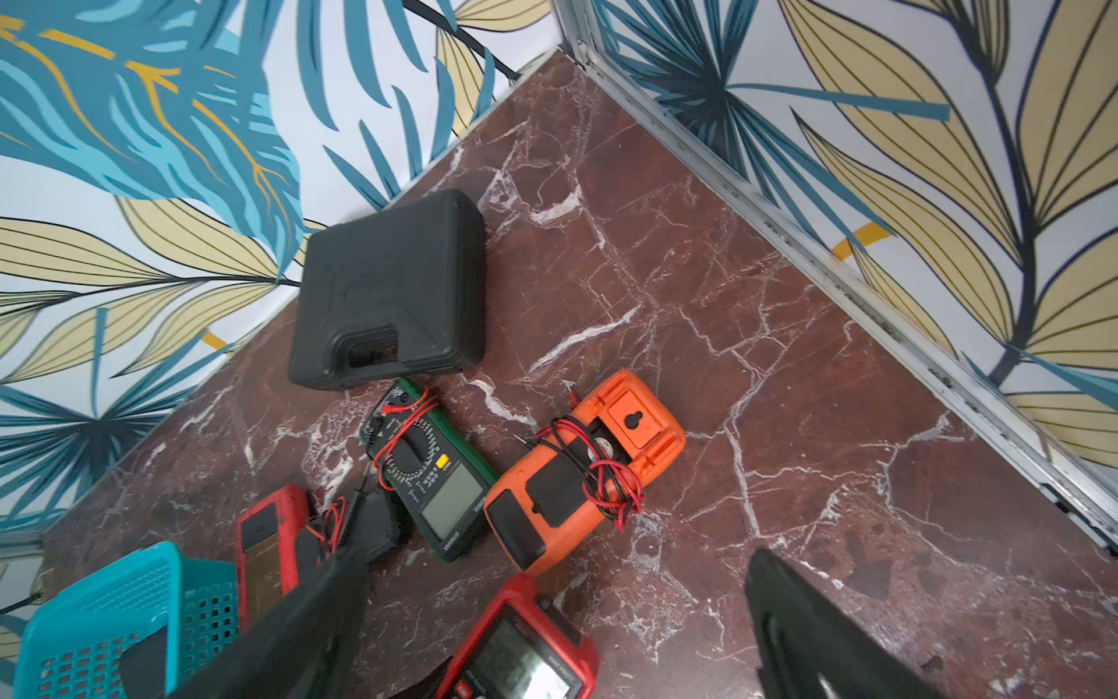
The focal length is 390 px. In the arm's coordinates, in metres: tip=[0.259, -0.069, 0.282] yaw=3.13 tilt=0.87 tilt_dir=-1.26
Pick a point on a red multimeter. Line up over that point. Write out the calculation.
Red multimeter: at (526, 656)
Where the gripper would land: (663, 517)
Gap right in the image ≈ -0.084 m
Gap up in the image ≈ -0.077 m
Image right, in the arm's axes = (cos(yaw), sin(yaw)) = (cos(3.13), sin(3.13)) = (-1.000, 0.012)
Image up, in the arm's axes = (-sin(yaw), cos(yaw)) = (-0.012, -1.000)
Move = gap right × image right + gap up × image up = -0.084 × (-1.000, 0.012) + (-0.077) × (-0.012, -1.000) = (0.085, 0.076) m
New position = tip + move = (0.259, -0.069) + (0.085, 0.076) = (0.344, 0.007) m
Length of the move = √(0.085² + 0.076²) = 0.114 m
Lined up to begin with (within 0.02 m)? 0.114 ≥ 0.02, so no
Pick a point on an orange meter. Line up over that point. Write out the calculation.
Orange meter: at (549, 501)
Where the gripper would land: (663, 517)
Gap right in the image ≈ -0.084 m
Gap up in the image ≈ 0.011 m
Image right, in the arm's axes = (cos(yaw), sin(yaw)) = (cos(3.13), sin(3.13)) = (-1.000, 0.012)
Image up, in the arm's axes = (-sin(yaw), cos(yaw)) = (-0.012, -1.000)
Move = gap right × image right + gap up × image up = -0.084 × (-1.000, 0.012) + 0.011 × (-0.012, -1.000) = (0.084, -0.012) m
New position = tip + move = (0.259, -0.069) + (0.084, -0.012) = (0.343, -0.081) m
Length of the move = √(0.084² + (-0.012)²) = 0.085 m
Lined up to begin with (within 0.02 m)? 0.085 ≥ 0.02, so no
